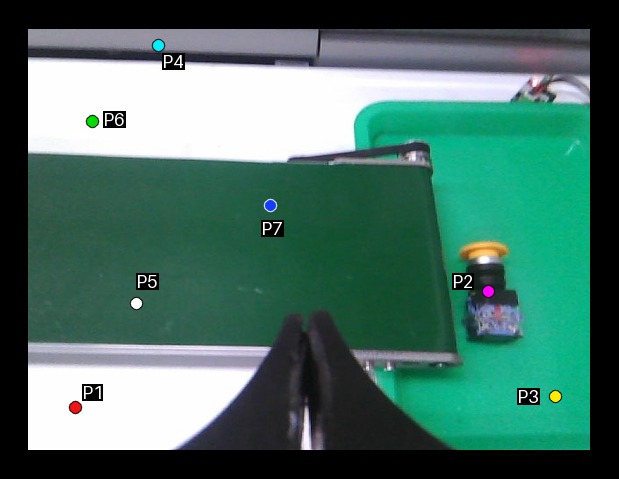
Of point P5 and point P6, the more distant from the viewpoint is point P6.
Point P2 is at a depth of 33.1cm.
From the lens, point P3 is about 32.5cm away.
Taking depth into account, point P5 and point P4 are 31.3cm apart.
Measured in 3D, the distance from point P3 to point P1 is 35.2cm.
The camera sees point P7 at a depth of 32.0cm.
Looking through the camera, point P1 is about 31.4cm away.
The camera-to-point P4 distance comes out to 46.9cm.
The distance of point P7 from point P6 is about 24.1cm.
